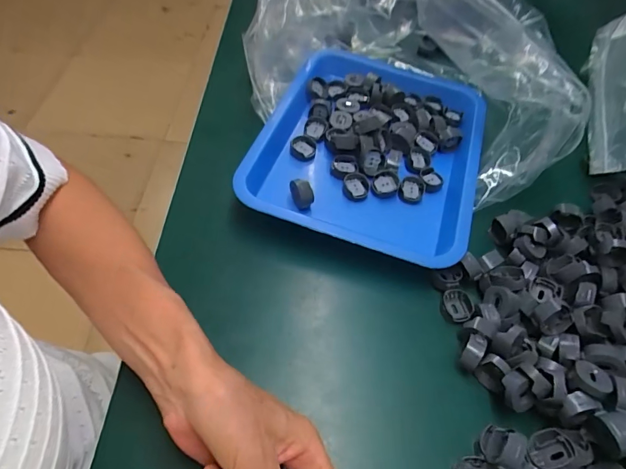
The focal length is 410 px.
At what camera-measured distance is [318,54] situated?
52.5 cm

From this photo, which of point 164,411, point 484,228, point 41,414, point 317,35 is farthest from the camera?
point 317,35

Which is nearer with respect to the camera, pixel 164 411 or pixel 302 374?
pixel 164 411

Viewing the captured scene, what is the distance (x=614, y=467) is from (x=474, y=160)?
0.958 feet

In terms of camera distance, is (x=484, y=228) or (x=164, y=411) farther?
(x=484, y=228)

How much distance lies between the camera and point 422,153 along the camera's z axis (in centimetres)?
46.0

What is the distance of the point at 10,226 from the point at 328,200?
0.877ft

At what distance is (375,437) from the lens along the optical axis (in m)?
0.31

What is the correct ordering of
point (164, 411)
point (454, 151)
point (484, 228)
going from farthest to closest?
point (454, 151), point (484, 228), point (164, 411)

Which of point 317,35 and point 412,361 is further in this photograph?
point 317,35

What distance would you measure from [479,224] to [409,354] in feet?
0.53

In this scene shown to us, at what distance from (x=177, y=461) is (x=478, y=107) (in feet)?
1.53

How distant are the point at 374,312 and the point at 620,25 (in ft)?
1.54

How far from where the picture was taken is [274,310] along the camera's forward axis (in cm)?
35.7

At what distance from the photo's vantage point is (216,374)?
0.792 feet

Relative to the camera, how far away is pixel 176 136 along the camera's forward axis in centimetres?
150.3

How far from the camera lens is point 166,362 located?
0.835ft

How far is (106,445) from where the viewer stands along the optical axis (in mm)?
278

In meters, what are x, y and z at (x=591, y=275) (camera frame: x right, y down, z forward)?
(0.247, 0.036, 0.365)

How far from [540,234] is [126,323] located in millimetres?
353

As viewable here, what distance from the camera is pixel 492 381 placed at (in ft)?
1.07

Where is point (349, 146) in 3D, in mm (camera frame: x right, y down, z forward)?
(38, -94, 438)

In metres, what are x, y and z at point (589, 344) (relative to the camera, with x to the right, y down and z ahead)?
(0.215, 0.085, 0.321)
